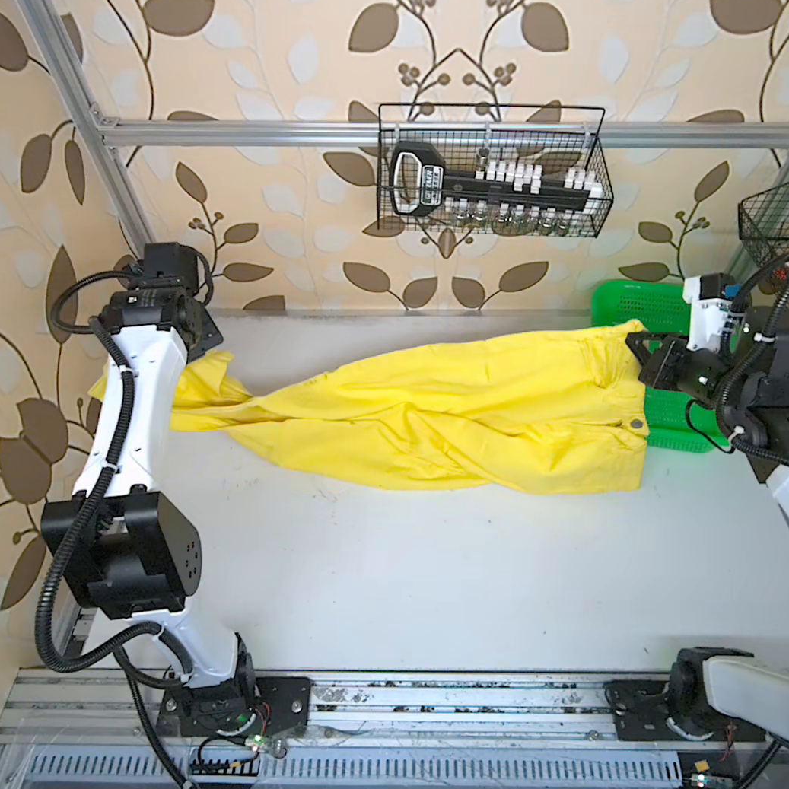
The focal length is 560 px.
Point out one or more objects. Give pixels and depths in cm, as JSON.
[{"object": "black tool with white pegs", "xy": [421, 182], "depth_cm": 85.7}]
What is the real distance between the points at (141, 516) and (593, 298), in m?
0.975
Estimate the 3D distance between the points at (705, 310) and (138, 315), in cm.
63.1
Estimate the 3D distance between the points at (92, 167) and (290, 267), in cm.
38.7
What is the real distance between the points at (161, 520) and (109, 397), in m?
0.132
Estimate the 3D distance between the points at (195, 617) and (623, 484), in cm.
67.0
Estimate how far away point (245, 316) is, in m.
1.234
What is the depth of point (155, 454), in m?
0.498
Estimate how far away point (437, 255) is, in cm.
114.9
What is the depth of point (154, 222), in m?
1.090
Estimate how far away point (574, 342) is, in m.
0.801
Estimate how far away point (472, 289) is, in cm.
122.9
